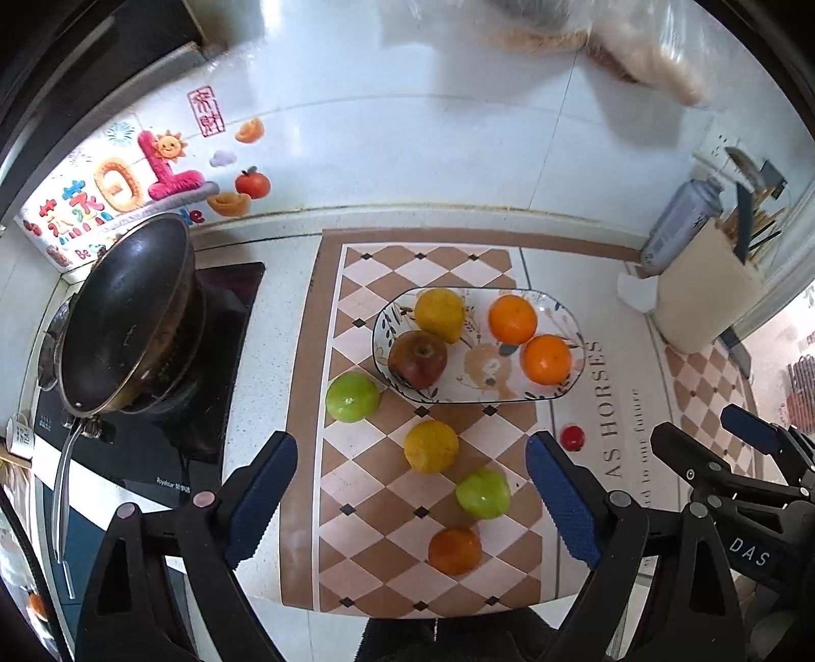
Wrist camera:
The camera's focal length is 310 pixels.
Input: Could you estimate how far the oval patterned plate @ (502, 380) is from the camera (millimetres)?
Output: 375 millimetres
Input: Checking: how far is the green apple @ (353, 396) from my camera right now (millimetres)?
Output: 329 millimetres
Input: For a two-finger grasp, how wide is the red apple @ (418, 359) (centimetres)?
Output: 6.1 centimetres
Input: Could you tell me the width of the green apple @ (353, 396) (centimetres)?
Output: 6.4 centimetres
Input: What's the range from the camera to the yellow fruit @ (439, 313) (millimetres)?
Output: 354 millimetres
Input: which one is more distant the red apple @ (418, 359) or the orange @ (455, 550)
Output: the red apple
